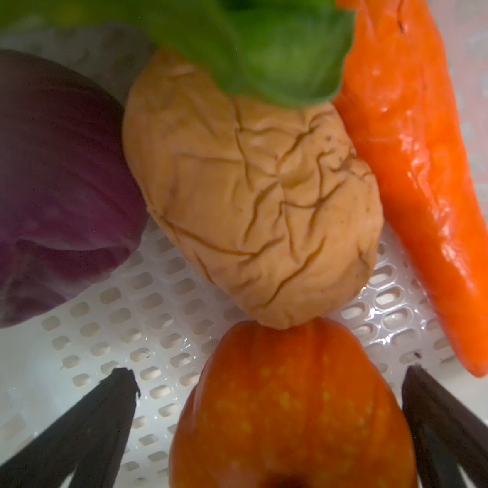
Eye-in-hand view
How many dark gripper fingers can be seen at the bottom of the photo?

Two

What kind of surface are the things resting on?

A white surface with small holes

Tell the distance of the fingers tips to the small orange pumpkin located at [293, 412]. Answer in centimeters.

2.7 cm

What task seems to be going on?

Picking up a vegetable-like item

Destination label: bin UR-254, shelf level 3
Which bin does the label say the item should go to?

The label says it should go to bin UR-254.

